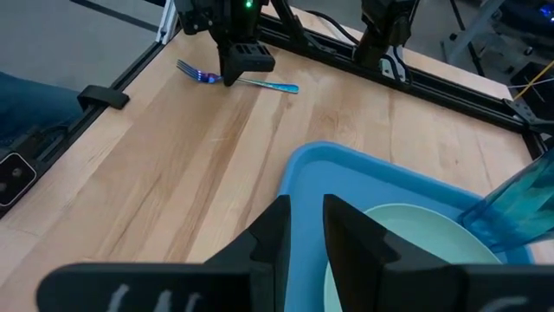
[request] The fork at (x=264, y=84) is the target. How far do I shift sideways and vertically to align? (in cm) Use signs: + is right and down.
[reply] -3.5, -0.4
[request] How much reach is still needed along the approach axis to get level with the tray at (x=319, y=165)? (in cm)
[reply] 27.3
[request] Does the extended centerline of the gripper come within 4.3 cm of the tray at (x=319, y=165)?
[reply] no
[request] Quick check: fingertips to the fork at (x=264, y=84), along the approach axis, how far? (in cm)
[reply] 38.9
